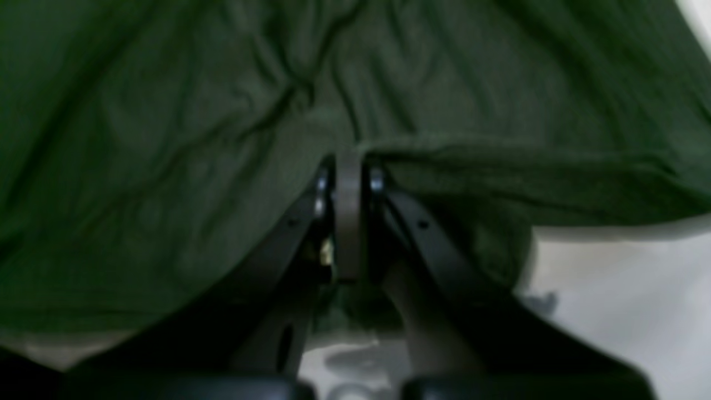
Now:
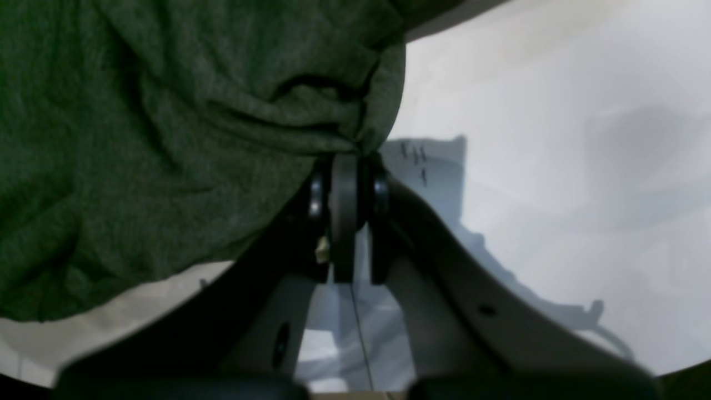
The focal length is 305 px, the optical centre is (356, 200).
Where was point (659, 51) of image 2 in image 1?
[664, 246]
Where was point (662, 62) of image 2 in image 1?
[667, 252]
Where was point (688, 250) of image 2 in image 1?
[690, 360]
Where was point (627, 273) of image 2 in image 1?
[651, 370]
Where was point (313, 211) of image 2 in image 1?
on the gripper
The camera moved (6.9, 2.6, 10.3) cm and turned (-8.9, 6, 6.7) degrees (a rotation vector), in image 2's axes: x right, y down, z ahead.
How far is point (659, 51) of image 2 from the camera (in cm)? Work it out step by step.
Same point in image 1: (664, 246)
Lens distortion: small
Corrected for the turn = (664, 246) rotated by (8.9, -6, -6.7) degrees = (605, 165)
Disparity in y = 165 - 51 = 114 px
Pixels from centre = 165 - 200 = -35 px
Depth = (focal length * move down - pixels from centre * move ahead) / disparity = (305 * 2.6 - (-35) * 10.3) / 114 = (793 - (-360.5)) / 114 = 1153.5 / 114 = 10.1 cm
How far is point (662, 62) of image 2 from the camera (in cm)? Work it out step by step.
Same point in image 1: (667, 252)
Lens distortion: too large to triangulate
Estimated depth ~ 9.8 cm
